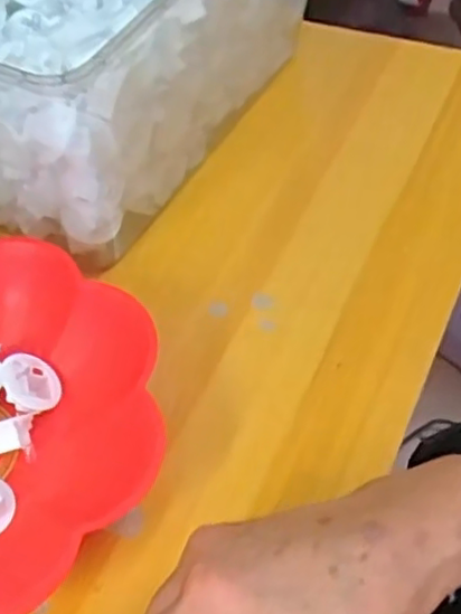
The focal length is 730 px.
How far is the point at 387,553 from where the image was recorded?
0.775ft

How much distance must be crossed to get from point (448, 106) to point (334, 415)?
0.886ft

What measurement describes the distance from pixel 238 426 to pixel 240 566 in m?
0.133

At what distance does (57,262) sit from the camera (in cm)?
37.5

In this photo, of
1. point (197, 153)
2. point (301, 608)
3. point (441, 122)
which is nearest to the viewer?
point (301, 608)

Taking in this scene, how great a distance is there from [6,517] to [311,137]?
12.91 inches

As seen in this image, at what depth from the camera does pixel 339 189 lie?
1.612 feet

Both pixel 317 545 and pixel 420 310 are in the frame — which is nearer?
pixel 317 545

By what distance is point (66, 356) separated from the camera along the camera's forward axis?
1.204ft

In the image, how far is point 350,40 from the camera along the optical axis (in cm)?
56.1

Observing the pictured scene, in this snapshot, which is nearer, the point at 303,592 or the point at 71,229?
the point at 303,592

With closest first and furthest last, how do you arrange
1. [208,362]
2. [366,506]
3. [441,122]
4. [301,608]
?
1. [301,608]
2. [366,506]
3. [208,362]
4. [441,122]

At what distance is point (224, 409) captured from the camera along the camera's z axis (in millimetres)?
368

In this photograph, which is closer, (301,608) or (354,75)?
(301,608)

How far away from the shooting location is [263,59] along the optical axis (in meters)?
0.498

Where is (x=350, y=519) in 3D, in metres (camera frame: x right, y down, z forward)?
(0.040, 0.072, 0.248)

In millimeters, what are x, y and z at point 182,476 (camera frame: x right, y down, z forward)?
(-23, 81, 340)

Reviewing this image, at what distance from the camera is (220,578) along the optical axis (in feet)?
0.746

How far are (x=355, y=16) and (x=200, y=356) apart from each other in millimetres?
1085

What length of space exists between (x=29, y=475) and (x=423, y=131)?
353mm

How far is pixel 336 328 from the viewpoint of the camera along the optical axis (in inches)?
15.70

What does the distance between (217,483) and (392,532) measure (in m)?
0.116

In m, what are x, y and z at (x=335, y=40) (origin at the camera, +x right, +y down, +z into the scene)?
(0.073, -0.192, 0.561)
